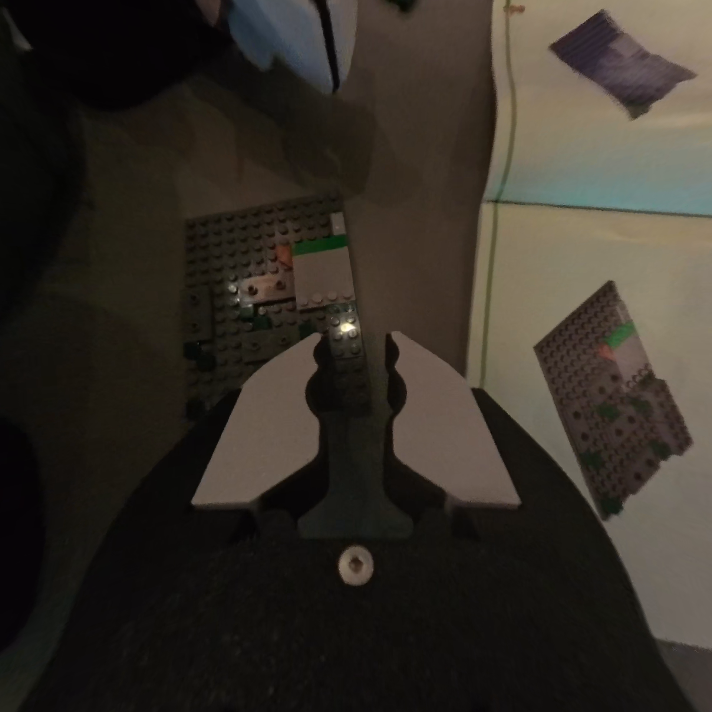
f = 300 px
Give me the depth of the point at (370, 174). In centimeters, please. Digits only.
18.3

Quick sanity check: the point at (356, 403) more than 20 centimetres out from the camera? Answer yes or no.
No

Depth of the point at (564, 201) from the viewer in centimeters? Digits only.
16.2

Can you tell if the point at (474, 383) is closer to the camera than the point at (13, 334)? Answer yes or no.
Yes

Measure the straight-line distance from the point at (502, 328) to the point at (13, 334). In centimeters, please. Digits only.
28.6

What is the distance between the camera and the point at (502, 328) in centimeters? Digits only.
15.4

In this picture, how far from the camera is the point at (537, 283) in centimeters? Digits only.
15.7

